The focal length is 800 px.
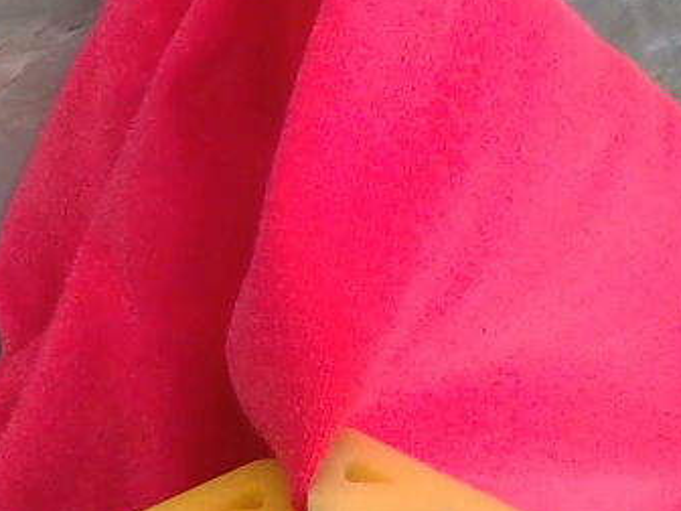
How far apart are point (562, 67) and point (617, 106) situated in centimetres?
1.8

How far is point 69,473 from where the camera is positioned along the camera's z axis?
0.117 meters

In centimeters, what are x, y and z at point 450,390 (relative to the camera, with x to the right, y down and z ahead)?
(1.6, 1.9, 11.7)

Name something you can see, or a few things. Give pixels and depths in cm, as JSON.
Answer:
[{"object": "cloth", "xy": [465, 246], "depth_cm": 11.1}]

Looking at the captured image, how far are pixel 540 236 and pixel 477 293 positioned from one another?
0.016 metres

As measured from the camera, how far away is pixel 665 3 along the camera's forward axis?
0.784 ft

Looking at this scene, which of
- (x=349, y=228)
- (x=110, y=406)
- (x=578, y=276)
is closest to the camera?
(x=349, y=228)

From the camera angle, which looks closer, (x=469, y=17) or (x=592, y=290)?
(x=469, y=17)

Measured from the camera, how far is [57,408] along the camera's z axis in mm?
116

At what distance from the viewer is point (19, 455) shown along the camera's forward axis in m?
0.117

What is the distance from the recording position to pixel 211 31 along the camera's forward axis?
108 mm

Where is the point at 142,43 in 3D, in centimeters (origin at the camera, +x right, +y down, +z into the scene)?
(-3.3, -3.5, 12.9)

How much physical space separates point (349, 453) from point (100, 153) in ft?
0.231

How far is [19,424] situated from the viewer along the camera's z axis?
4.62 inches

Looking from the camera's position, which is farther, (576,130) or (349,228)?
(576,130)

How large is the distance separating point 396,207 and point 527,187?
31 millimetres

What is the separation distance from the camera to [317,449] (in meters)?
0.086

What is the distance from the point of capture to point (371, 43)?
0.094m
